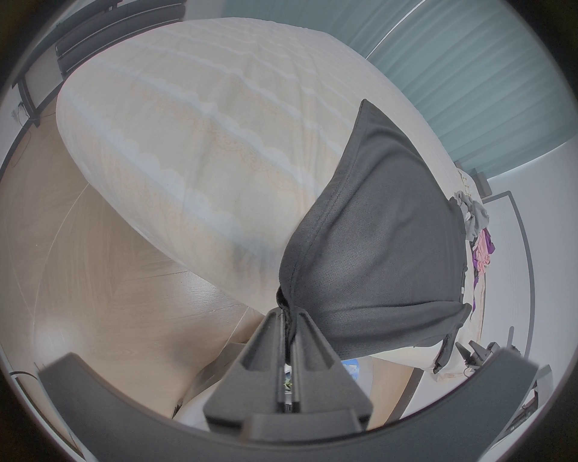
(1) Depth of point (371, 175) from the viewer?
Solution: The camera sees point (371, 175) at a depth of 17.2cm.
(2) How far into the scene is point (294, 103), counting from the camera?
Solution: The camera is separated from point (294, 103) by 16.5cm.
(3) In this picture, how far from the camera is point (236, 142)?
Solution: Along the camera's viewing axis, point (236, 142) is 12.2cm out.
